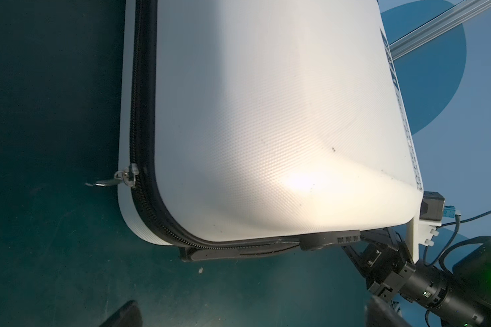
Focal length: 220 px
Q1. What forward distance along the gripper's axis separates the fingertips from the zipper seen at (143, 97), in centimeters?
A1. 8.5cm ahead.

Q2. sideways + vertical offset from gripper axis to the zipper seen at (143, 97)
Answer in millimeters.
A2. Move 69mm left and 63mm up.

